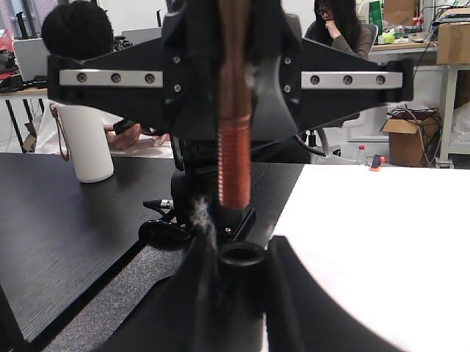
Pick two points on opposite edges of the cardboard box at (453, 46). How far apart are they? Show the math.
Real size ~ 22.6 cm
Endpoints: (453, 23), (453, 64)
Size in the image = 64 - 23 = 41 px
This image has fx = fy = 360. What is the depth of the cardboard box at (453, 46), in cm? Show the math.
Depth = focal length * real size / size in the image = 360 * 22.6 / 41 = 198.4 cm
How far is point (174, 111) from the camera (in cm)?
14.1
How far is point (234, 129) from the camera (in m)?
0.094
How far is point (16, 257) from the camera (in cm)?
54.1
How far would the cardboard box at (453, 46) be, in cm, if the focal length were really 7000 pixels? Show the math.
Depth = focal length * real size / size in the image = 7000 * 22.6 / 41 = 3858.5 cm
